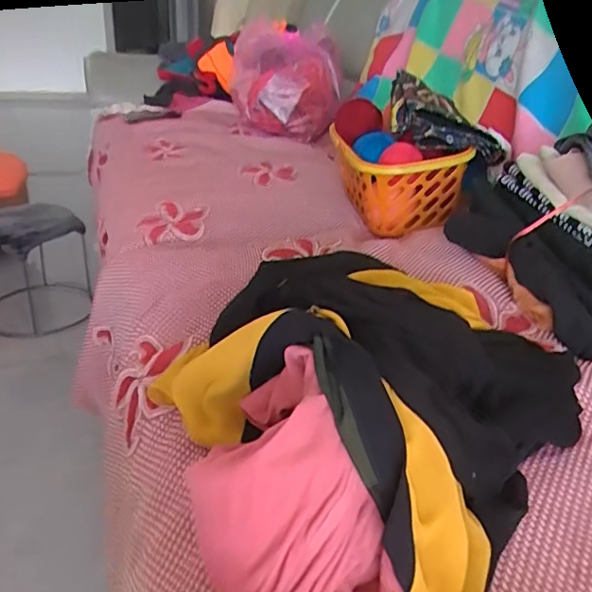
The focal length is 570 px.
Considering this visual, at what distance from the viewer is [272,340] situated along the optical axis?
44.9 cm

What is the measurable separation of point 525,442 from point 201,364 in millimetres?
270

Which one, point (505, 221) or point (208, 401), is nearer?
point (208, 401)

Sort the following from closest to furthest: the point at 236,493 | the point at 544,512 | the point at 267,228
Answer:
the point at 236,493 < the point at 544,512 < the point at 267,228

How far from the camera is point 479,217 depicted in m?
0.84

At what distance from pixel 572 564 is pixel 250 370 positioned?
269 mm

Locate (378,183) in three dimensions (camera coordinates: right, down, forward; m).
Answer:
(0.145, -0.196, 0.991)

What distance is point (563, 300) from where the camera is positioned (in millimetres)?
666

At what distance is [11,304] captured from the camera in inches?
66.39

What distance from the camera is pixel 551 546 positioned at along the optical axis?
402 mm

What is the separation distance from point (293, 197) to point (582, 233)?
62.8 centimetres

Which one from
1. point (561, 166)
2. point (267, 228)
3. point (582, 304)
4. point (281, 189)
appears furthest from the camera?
point (281, 189)

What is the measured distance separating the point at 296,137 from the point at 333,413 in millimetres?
1330

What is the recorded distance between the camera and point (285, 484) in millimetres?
342

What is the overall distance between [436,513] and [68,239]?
1345mm

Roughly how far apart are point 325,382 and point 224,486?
96 mm

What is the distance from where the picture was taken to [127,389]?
2.105 ft

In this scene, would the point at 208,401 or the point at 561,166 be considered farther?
the point at 561,166

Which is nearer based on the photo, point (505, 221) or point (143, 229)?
point (505, 221)

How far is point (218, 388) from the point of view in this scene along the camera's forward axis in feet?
1.55

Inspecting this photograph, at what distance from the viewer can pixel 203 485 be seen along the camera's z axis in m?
0.36

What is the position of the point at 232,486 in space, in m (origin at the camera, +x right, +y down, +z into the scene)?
(-0.039, 0.116, 0.345)

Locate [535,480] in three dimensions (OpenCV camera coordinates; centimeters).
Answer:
(19.1, 14.7, 45.2)
